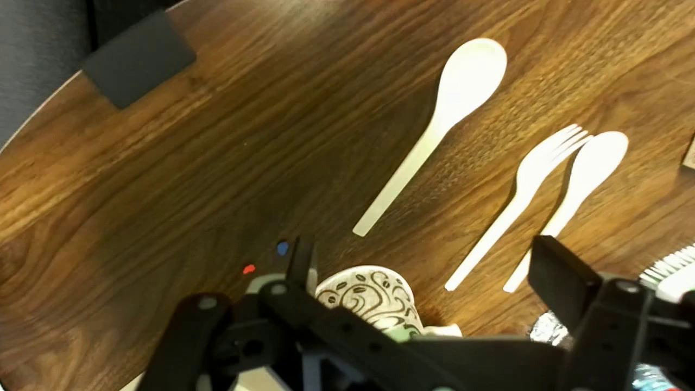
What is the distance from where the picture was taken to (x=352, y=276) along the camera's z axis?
0.935ft

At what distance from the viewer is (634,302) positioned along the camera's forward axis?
10.7 cm

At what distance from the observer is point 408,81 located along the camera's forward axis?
241mm

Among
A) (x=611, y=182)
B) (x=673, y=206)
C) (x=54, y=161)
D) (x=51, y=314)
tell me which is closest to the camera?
(x=54, y=161)

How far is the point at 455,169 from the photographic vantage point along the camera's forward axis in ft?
0.902

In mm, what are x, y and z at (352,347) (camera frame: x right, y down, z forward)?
(0, 31, 84)

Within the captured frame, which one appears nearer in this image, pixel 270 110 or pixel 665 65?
pixel 270 110

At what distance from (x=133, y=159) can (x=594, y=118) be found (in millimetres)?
304

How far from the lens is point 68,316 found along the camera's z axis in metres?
0.257

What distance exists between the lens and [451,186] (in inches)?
11.03

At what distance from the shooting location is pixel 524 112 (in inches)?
10.59

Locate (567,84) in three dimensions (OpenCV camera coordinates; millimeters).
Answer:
(145, -76, 267)

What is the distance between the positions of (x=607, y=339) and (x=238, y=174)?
0.204m

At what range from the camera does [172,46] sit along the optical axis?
205 mm

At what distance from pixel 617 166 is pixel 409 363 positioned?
0.309 metres

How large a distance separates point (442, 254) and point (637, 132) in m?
0.171

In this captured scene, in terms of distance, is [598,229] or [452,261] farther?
[598,229]
